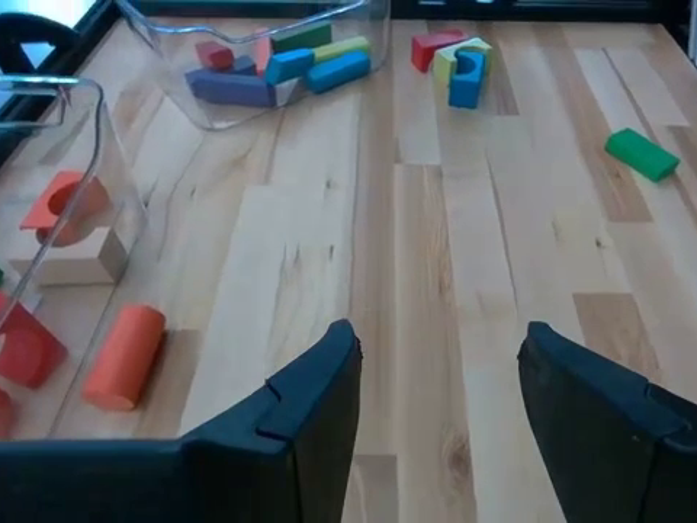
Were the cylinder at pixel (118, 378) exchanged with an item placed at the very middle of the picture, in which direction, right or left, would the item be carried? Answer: left
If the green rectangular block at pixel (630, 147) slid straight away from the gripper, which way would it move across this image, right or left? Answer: right
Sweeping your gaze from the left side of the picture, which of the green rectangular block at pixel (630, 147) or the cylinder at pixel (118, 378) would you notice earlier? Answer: the cylinder
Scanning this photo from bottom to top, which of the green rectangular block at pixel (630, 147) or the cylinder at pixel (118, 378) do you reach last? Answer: the green rectangular block
